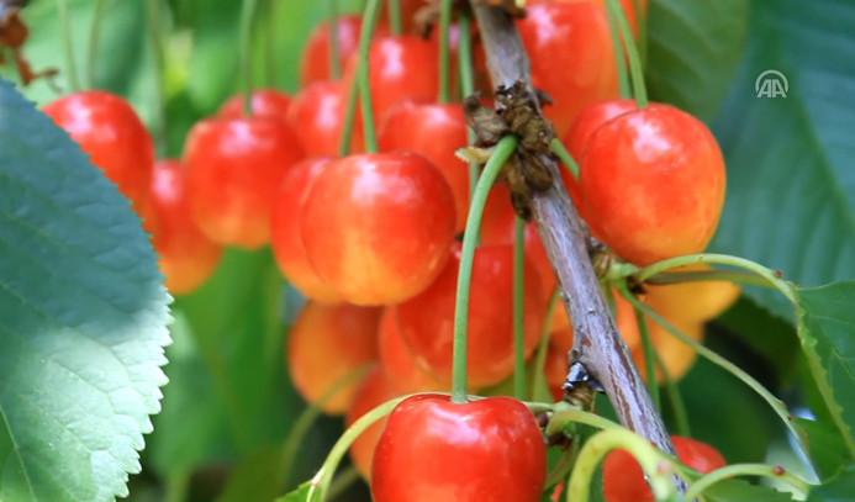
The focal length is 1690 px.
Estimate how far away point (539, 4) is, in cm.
29.2
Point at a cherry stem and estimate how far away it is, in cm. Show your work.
Location: (469, 259)
Opposite edges: (452, 400), (506, 136)
Size in pixels = sqrt((506 - 452)^2 + (400 - 136)^2) = 269 px
True size ≈ 3.7 cm
Distance from the camera = focal length * true size / size in pixels = 1690 * 3.7 / 269 = 23.2 cm
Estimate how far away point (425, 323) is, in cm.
26.3
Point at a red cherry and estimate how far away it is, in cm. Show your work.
Location: (653, 184)
Opposite edges: (653, 105), (653, 260)
Size in pixels = 260 - 105 = 155 px
True size ≈ 2.3 cm
Distance from the camera = focal length * true size / size in pixels = 1690 * 2.3 / 155 = 25.1 cm
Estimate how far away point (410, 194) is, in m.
0.254
